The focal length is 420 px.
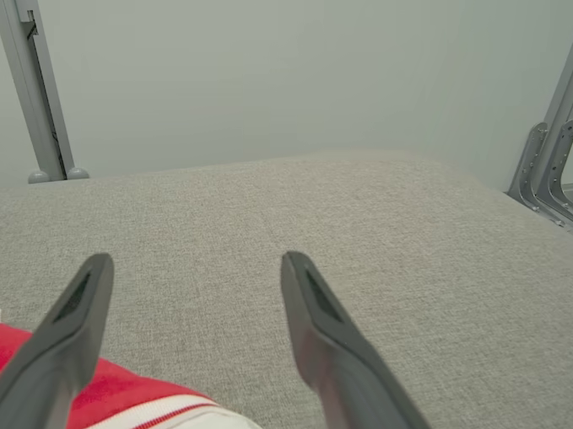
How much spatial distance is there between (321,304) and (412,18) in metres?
0.78

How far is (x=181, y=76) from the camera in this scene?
0.67 meters

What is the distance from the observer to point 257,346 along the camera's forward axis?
0.744ft

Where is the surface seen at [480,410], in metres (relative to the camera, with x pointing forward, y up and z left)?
(0.215, -0.089, -0.086)

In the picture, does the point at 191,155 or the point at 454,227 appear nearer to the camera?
the point at 454,227

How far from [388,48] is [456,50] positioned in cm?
13.3

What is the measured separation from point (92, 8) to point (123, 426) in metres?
0.63

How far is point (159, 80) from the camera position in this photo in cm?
66.6

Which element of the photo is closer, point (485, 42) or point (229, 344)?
point (229, 344)

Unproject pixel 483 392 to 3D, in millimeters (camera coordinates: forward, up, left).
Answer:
(224, -84, -91)

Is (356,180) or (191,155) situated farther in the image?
(191,155)

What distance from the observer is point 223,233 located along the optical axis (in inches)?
12.60

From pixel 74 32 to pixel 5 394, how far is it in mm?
670

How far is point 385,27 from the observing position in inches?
29.46

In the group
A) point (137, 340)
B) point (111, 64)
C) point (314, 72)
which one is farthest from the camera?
point (314, 72)

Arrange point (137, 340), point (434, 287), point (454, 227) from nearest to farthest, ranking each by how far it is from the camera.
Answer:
point (137, 340), point (434, 287), point (454, 227)

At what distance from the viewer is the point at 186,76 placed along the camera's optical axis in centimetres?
67.7

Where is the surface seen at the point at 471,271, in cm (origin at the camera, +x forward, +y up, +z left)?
(31.1, -3.8, -11.9)

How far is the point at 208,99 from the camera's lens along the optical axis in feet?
2.34

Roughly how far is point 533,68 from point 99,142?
0.83 m

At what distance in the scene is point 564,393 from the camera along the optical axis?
0.23 m

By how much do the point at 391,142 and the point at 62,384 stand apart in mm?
866

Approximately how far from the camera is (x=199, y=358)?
0.704 ft
